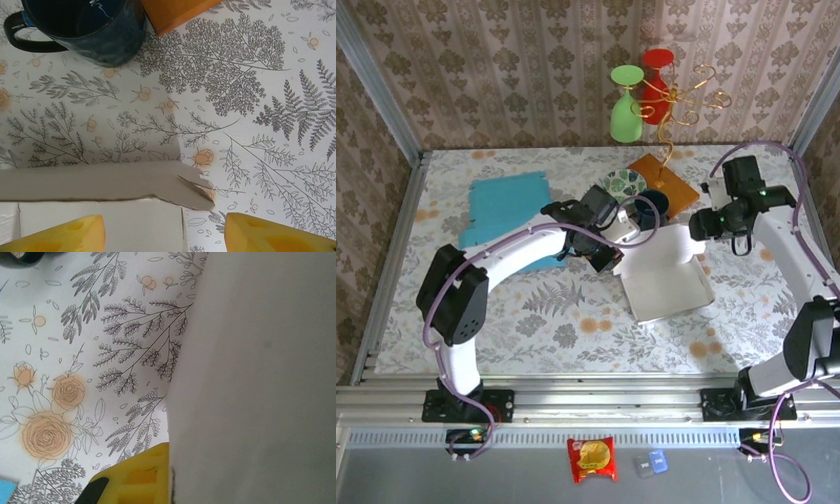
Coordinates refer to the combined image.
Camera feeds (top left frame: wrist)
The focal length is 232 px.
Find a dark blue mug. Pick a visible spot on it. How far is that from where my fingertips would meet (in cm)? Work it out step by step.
Where the fingertips would meet: at (164, 224), depth ~ 9.3 cm
Dark blue mug: at (89, 24), depth ~ 25.5 cm
Ahead = object depth - fingertip depth = 25.5 - 9.3 = 16.2 cm
Right of the fingertips ~ -8.1 cm
Down from the fingertips ~ -15.9 cm
Total distance = sqrt(ahead**2 + right**2 + down**2) = sqrt(16.2**2 + (-8.1)**2 + (-15.9)**2) = 24.1 cm
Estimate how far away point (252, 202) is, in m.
0.241
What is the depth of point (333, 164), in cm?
23.2
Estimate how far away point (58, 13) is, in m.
0.218
